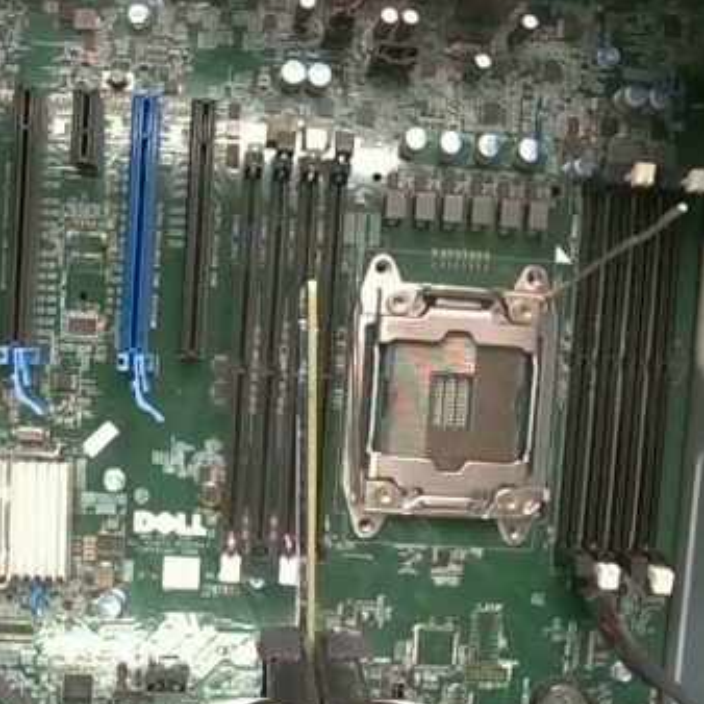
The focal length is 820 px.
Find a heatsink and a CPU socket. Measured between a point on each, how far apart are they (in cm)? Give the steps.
Heatsink: at (7, 507), depth ~ 29.1 cm
CPU socket: at (453, 367), depth ~ 30.0 cm
Difference in the image plane ~ 16.8 cm
Depth difference = 30.0 - 29.1 = 0.9 cm
Total distance = sqrt(difference in the image plane**2 + depth difference**2) = sqrt(16.8**2 + 0.9**2) = 16.8 cm
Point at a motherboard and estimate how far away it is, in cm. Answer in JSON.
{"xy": [271, 361], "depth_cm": 29.7}
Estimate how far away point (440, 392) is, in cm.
30.1
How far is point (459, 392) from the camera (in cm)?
30.1
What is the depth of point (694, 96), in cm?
30.3
